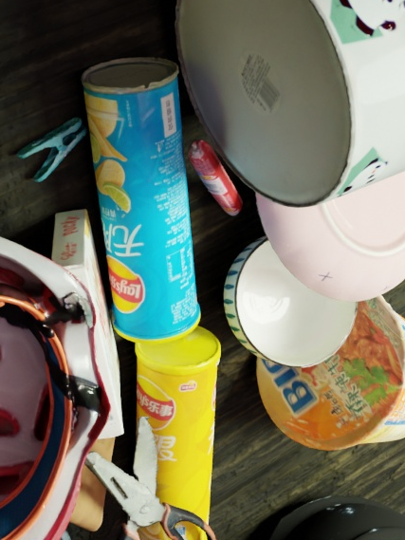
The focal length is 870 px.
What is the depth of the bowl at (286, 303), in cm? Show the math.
Opposite edges: (228, 270), (339, 348)
Actual size ~ 11.8 cm
Apparent size = sqrt((339 - 228)**2 + (348 - 270)**2) = 136 px
Depth = focal length * actual size / apparent size = 870 * 11.8 / 136 = 75.5 cm
